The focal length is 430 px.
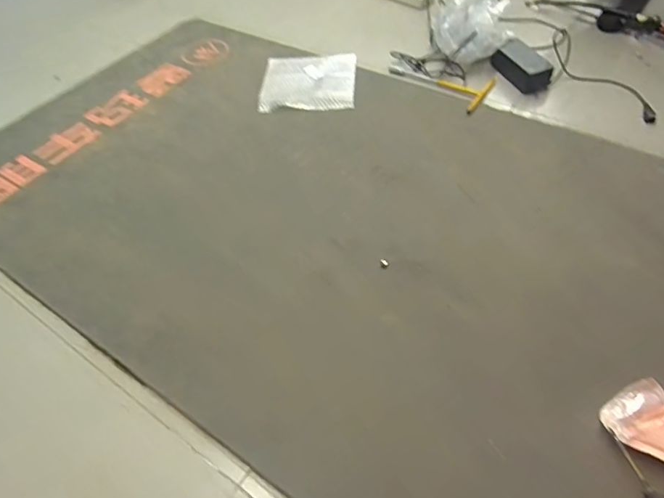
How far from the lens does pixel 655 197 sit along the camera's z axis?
915 mm

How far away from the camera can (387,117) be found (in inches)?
48.06

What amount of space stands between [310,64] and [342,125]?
0.352 m

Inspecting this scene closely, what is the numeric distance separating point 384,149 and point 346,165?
119 mm

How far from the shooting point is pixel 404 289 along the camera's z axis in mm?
819

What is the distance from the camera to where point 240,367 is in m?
0.747

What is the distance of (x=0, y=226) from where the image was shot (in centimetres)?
106.9

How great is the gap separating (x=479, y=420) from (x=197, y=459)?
0.441 metres

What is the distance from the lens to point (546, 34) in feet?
5.018

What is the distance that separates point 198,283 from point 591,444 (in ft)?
2.418

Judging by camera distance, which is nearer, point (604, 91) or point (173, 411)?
point (173, 411)

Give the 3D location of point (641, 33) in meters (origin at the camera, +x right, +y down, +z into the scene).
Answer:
(1.107, -0.773, 1.460)

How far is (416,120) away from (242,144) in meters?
0.486

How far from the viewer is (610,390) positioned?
2.074 feet

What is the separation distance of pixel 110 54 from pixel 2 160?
0.684 m

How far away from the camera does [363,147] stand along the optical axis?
1.123 meters

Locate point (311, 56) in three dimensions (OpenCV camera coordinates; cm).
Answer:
(-6.5, -64.3, 144.6)

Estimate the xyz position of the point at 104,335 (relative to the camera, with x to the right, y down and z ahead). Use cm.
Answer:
(-42.0, 16.0, 82.5)

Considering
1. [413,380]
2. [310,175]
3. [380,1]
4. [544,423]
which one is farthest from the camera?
[380,1]

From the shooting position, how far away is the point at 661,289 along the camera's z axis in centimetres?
77.1

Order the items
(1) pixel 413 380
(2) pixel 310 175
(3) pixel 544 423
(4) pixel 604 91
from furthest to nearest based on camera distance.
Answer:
(4) pixel 604 91 > (2) pixel 310 175 > (1) pixel 413 380 > (3) pixel 544 423

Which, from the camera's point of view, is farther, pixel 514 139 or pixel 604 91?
pixel 604 91

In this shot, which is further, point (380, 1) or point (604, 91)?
point (380, 1)
